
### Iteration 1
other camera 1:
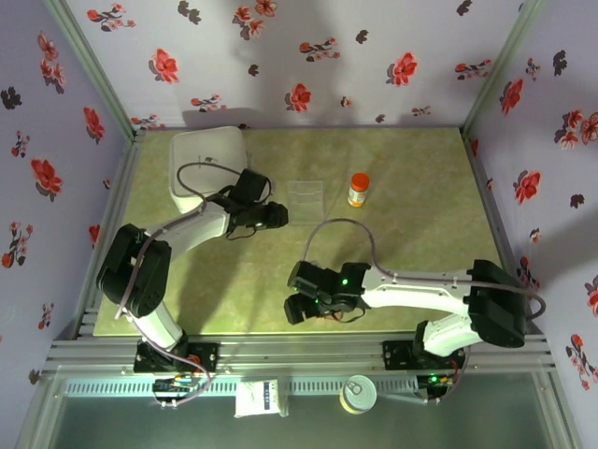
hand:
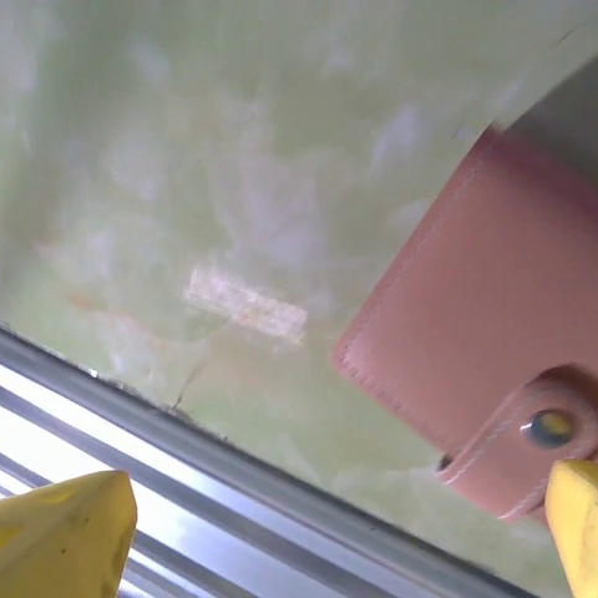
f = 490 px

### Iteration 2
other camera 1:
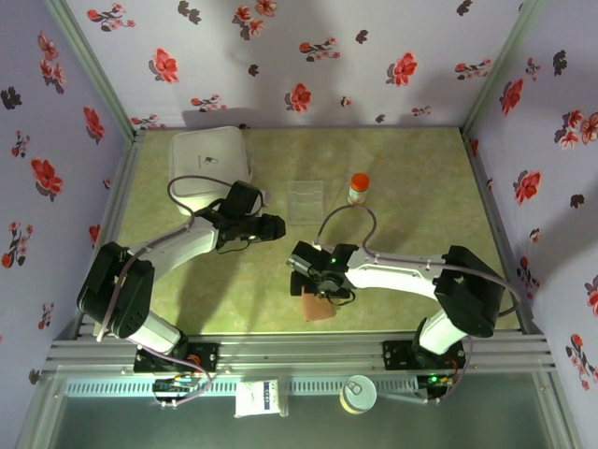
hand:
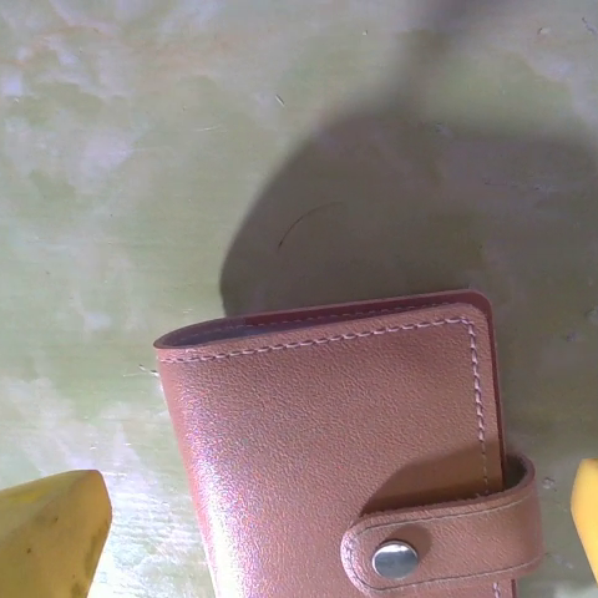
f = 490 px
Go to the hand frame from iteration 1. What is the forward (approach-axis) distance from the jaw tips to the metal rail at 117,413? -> 80 mm
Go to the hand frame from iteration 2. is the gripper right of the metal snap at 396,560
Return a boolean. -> False
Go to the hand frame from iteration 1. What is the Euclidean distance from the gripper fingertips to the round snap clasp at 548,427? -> 54 mm
